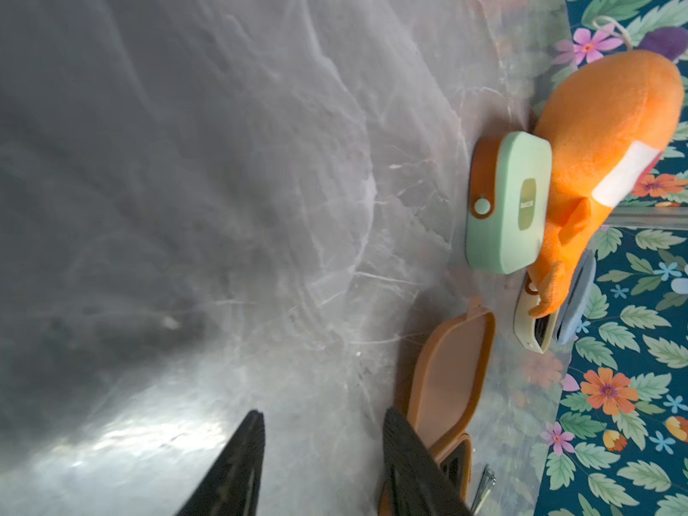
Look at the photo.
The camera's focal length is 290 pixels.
Give the depth of point 3,42 relative to the camera. No need to be exact. 0.07 m
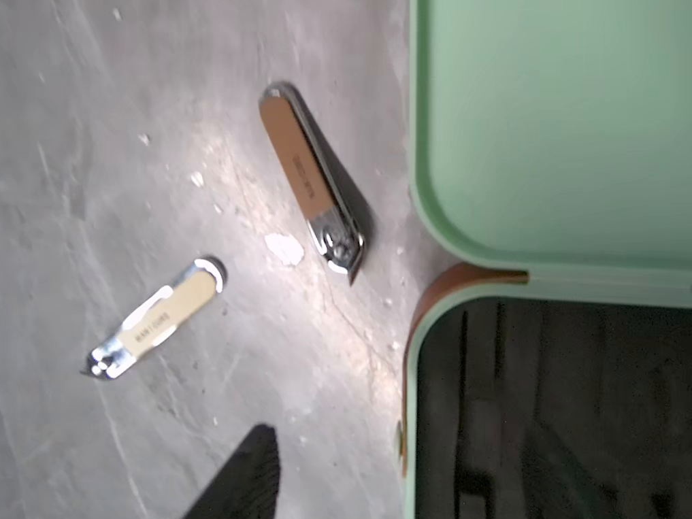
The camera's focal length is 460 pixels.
Give the depth of point 284,466 relative to the camera. No need to be exact. 0.18 m
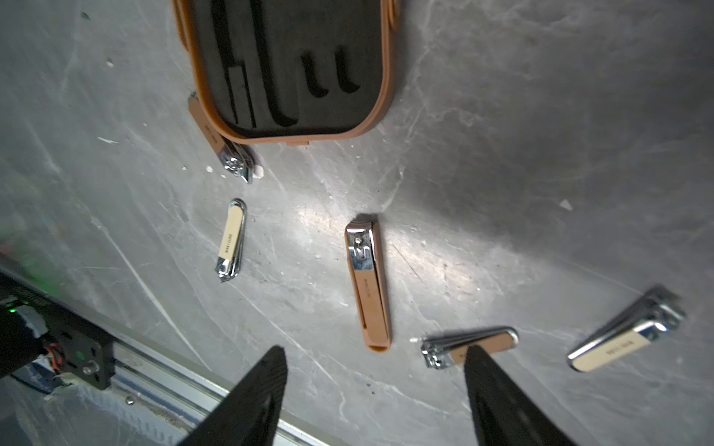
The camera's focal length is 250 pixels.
Give the depth of point 586,28 relative to the camera. No need to be exact. 0.10 m
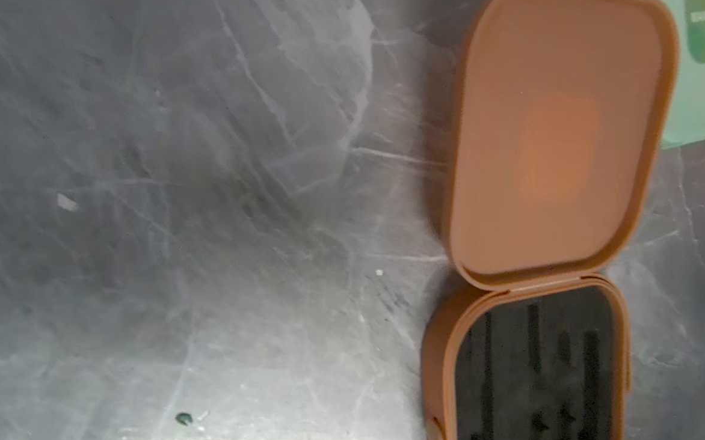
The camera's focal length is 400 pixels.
Give the depth of point 424,215 relative to the camera. No need to be exact. 0.17 m
